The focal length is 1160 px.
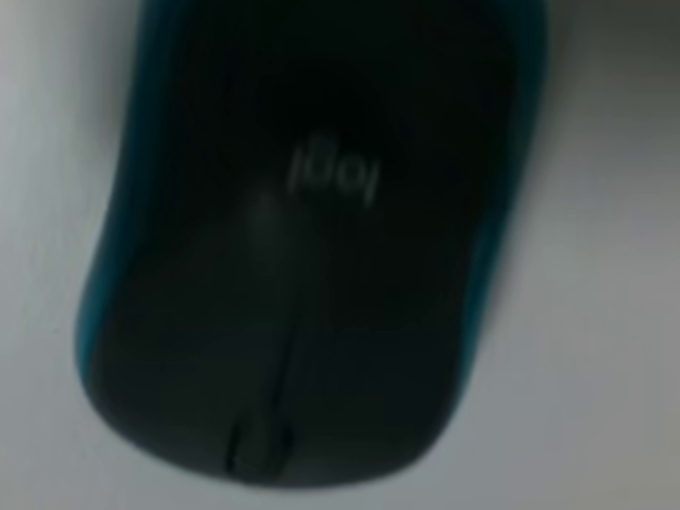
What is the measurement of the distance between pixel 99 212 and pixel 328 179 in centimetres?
5.6

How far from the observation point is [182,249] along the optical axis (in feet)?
0.505

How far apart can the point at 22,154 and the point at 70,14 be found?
0.080ft

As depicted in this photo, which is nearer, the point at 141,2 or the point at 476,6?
the point at 476,6

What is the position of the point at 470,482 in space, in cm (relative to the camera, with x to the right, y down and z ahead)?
(2.3, 4.1, 21.5)

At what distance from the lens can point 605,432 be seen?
0.211 metres

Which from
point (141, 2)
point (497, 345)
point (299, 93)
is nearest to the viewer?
point (299, 93)

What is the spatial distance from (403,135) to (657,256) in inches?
2.74

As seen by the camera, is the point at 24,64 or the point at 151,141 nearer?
the point at 151,141

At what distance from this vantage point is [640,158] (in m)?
0.189

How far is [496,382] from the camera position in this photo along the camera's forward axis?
206 mm

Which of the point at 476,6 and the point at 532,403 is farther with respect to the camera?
the point at 532,403

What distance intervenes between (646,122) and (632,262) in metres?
0.024

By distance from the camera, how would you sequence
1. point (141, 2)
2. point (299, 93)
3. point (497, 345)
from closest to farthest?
point (299, 93)
point (141, 2)
point (497, 345)

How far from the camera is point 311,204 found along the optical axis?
0.483 feet

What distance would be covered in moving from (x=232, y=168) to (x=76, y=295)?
0.059 metres

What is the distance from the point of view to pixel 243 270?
0.153m

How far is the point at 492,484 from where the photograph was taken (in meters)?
0.215

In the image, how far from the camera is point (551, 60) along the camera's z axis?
181 mm

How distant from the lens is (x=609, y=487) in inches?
8.53

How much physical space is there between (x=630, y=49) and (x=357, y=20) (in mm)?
58

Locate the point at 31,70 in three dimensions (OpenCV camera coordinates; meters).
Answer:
(-0.048, -0.029, 0.177)

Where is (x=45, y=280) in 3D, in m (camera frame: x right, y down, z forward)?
(-0.049, 0.004, 0.192)
